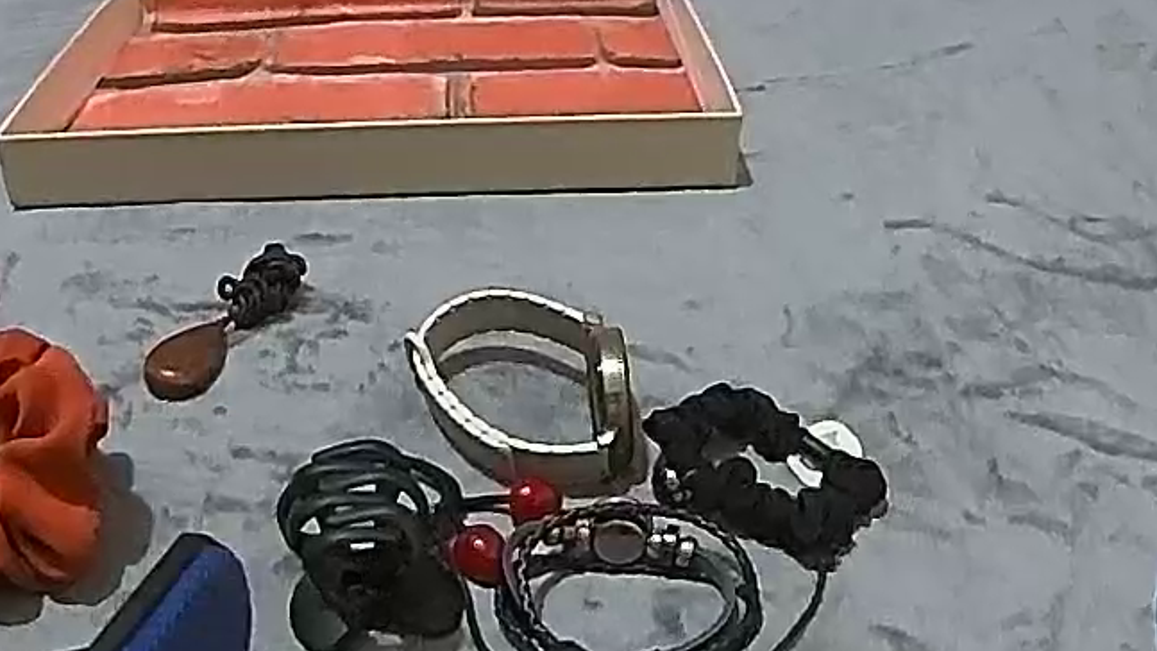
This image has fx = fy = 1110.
Before I do anything, I need to know how wide the white-strapped watch is. I need it in centimeters. No need to be exact. Don't use digits. -> Seven centimetres
The white-strapped watch or the compartmented tray, farther from camera? -> The compartmented tray
